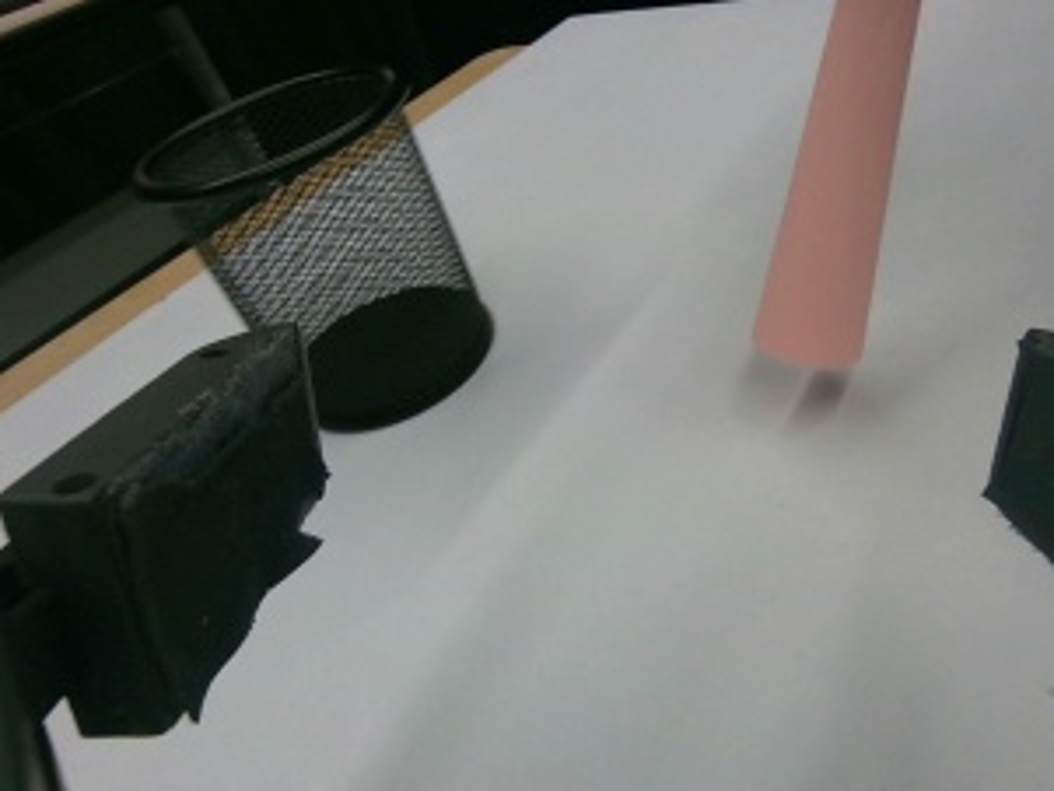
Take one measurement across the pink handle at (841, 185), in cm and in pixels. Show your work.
Physical size ≈ 2.5 cm
Endpoints: (791, 176), (888, 195)
Size in the image = √((888 − 791)² + (195 − 176)²) = 99 px
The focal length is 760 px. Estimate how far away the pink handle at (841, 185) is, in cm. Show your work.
Distance from the camera = focal length × physical size / size in the image = 760 × 2.5 / 99 = 19.2 cm
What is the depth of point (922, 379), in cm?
22.3
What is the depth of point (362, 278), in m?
0.239
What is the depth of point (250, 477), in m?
0.079
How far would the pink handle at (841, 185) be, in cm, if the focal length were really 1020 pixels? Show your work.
Distance from the camera = focal length × physical size / size in the image = 1020 × 2.5 / 99 = 25.8 cm
